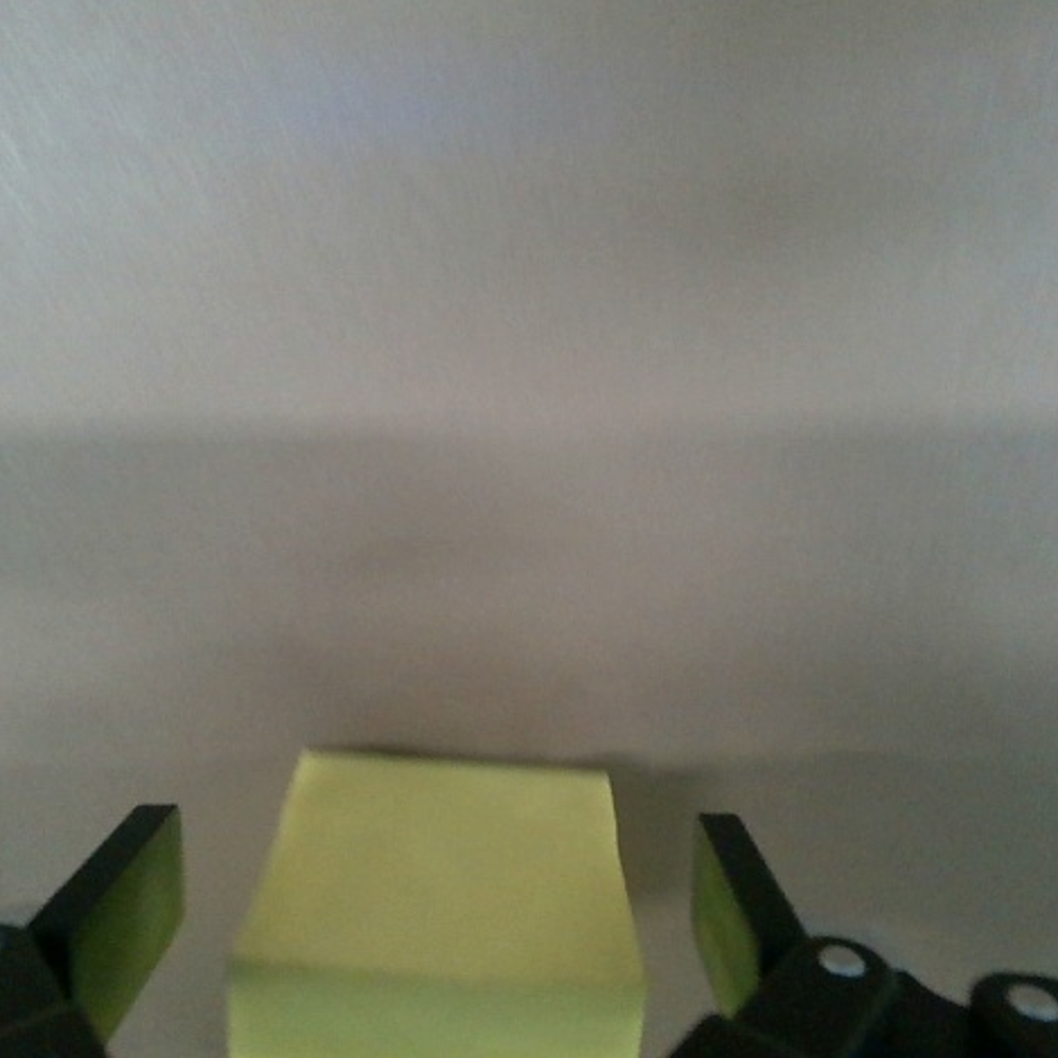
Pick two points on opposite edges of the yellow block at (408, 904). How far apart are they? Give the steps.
True size ≈ 6.0 cm
Edge pixels: (251, 904), (630, 904)
Apparent size = 630 - 251 = 379 px
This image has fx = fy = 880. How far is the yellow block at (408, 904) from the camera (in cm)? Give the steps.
Distance = focal length · true size / apparent size = 880 · 6.0 / 379 = 13.9 cm
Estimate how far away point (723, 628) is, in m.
0.169
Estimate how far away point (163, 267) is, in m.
0.156
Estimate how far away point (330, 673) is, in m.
0.174
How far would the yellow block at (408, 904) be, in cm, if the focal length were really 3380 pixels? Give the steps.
Distance = focal length · true size / apparent size = 3380 · 6.0 / 379 = 53.5 cm
